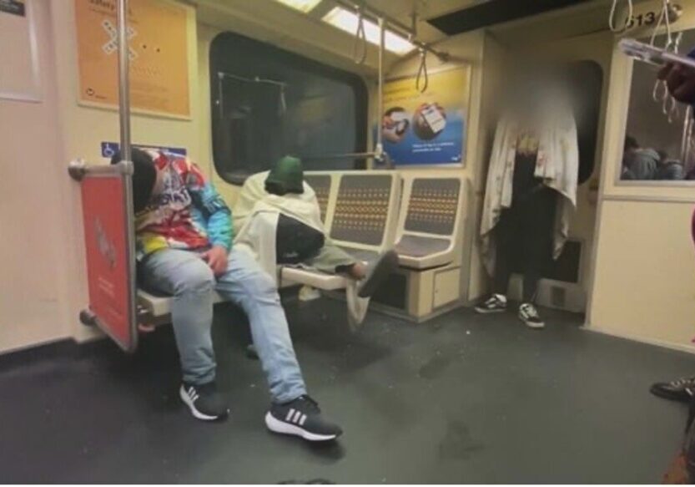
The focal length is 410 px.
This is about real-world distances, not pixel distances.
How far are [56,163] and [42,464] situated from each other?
4.12 ft

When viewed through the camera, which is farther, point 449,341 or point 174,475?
point 449,341

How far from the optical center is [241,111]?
2.77m

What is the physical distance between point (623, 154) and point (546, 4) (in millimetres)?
988

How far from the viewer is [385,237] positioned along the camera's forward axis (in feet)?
7.84

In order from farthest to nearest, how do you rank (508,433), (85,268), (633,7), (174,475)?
(633,7) → (85,268) → (508,433) → (174,475)

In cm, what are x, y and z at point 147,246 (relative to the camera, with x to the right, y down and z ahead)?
(-76, 1, 158)

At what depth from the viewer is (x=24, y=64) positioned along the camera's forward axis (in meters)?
1.76

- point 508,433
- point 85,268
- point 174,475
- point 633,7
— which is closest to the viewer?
point 174,475

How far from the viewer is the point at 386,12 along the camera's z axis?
2824mm

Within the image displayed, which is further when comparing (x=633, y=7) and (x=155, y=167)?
(x=633, y=7)

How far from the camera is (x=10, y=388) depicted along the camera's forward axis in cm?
166

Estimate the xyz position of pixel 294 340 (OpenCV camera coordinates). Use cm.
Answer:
(-29, 54, 231)

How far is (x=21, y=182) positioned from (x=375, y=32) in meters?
2.39

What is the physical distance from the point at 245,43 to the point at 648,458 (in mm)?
2939

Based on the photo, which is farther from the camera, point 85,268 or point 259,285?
point 85,268

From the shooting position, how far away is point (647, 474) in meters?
1.23

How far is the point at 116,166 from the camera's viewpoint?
1.41 meters

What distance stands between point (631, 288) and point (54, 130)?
3.06 meters

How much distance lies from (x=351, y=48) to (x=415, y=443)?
2789 millimetres

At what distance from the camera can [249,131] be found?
9.29 feet

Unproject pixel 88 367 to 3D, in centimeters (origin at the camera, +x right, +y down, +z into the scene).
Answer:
(-117, 56, 186)

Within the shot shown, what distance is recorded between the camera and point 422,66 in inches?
118
